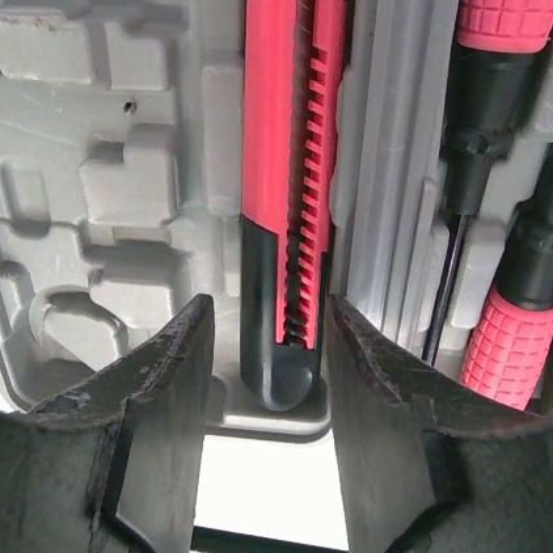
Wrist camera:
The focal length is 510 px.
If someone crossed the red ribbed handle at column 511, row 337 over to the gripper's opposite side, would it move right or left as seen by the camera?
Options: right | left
left

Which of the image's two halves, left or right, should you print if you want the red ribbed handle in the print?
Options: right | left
right

